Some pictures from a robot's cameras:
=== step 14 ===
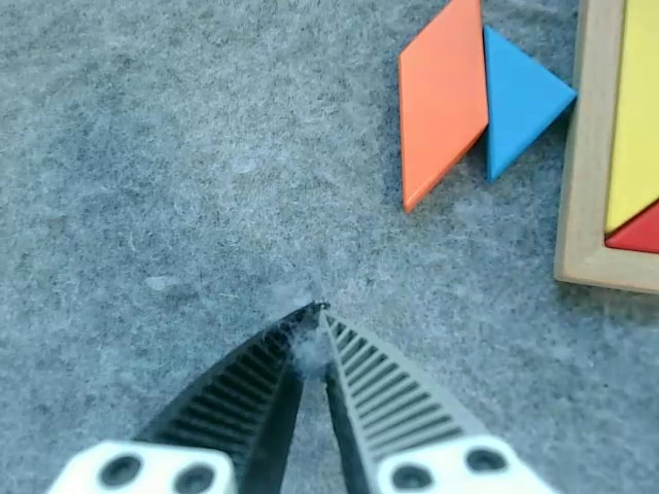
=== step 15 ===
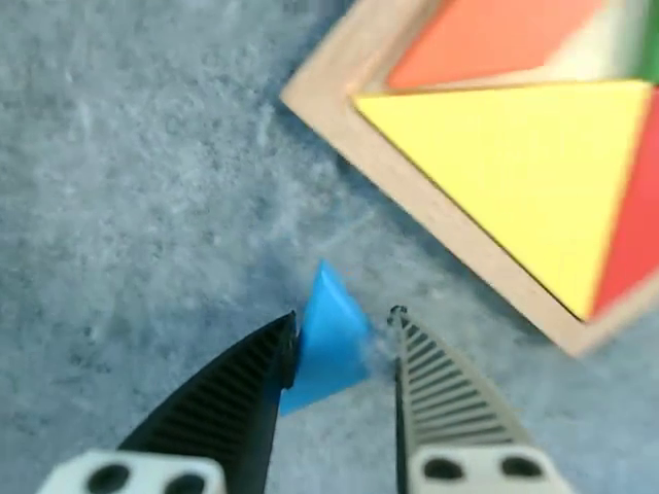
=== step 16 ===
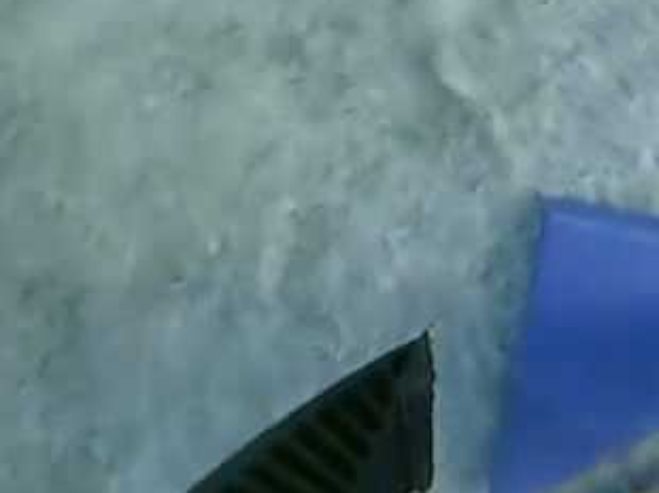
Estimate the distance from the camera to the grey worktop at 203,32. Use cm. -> 14.0 cm
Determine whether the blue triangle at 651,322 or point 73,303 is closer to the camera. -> The blue triangle at 651,322
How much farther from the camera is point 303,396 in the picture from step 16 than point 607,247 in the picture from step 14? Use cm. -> 2.6 cm
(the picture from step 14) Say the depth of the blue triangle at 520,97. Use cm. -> 13.2 cm
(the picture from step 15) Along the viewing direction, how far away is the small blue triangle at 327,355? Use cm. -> 12.6 cm
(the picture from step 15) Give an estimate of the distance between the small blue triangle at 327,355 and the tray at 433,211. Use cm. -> 4.8 cm
